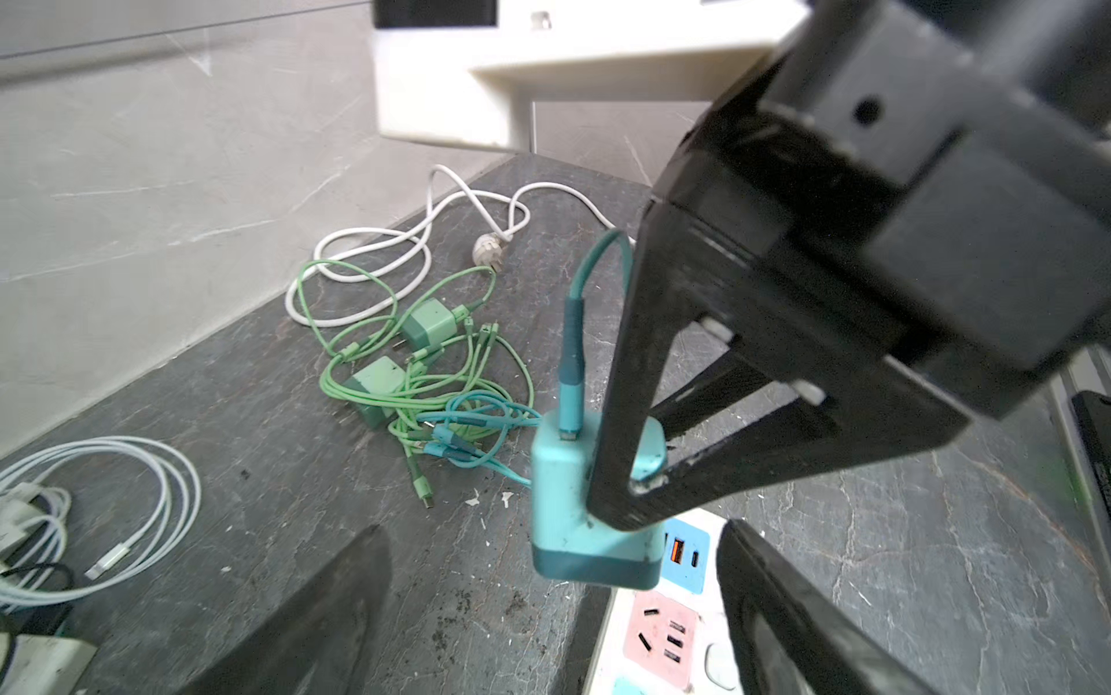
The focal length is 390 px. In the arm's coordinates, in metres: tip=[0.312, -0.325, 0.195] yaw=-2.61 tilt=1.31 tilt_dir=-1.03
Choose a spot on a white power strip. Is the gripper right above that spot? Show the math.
White power strip: at (700, 643)
Spot straight below the gripper: (566, 691)
Error right in the picture ≈ 0.071 m
Error up in the picture ≈ 0.014 m
Picture right, in the arm's axes = (cos(yaw), sin(yaw)) = (cos(-2.61), sin(-2.61)) = (-0.862, -0.507)
Picture up, in the arm's axes = (-sin(yaw), cos(yaw)) = (0.507, -0.862)
Move = error right × picture right + error up × picture up = 0.071 × (-0.862, -0.507) + 0.014 × (0.507, -0.862) = (-0.054, -0.048) m
Goal = tip + move = (0.312, -0.325) + (-0.054, -0.048) = (0.258, -0.373) m
Distance to move = √((-0.054)² + (-0.048)²) = 0.072 m
Lined up (within 0.02 m)? 0.072 ≥ 0.02, so no
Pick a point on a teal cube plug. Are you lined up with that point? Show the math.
Teal cube plug: at (580, 551)
Spot straight below the gripper: (566, 691)
Error right in the picture ≈ 0.008 m
Error up in the picture ≈ 0.009 m
Picture right, in the arm's axes = (cos(yaw), sin(yaw)) = (cos(-2.61), sin(-2.61)) = (-0.862, -0.507)
Picture up, in the arm's axes = (-sin(yaw), cos(yaw)) = (0.507, -0.862)
Move = error right × picture right + error up × picture up = 0.008 × (-0.862, -0.507) + 0.009 × (0.507, -0.862) = (-0.002, -0.012) m
Goal = tip + move = (0.312, -0.325) + (-0.002, -0.012) = (0.310, -0.337) m
Distance to move = √((-0.002)² + (-0.012)²) = 0.012 m
Lined up (within 0.02 m)? 0.012 < 0.02, so yes
